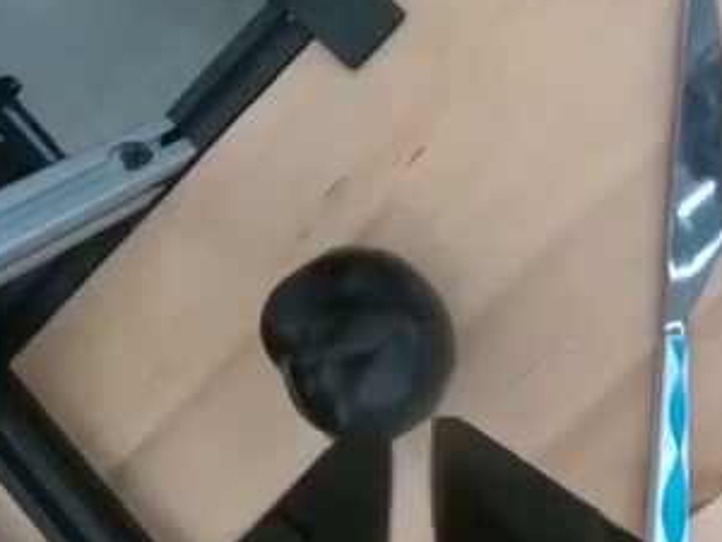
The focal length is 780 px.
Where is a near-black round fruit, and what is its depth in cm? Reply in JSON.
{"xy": [354, 343], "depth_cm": 20.7}
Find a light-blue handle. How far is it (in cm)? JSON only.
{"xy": [672, 442], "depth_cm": 23.5}
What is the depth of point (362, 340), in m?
0.207
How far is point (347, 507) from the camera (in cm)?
7.5
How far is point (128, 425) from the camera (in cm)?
27.6
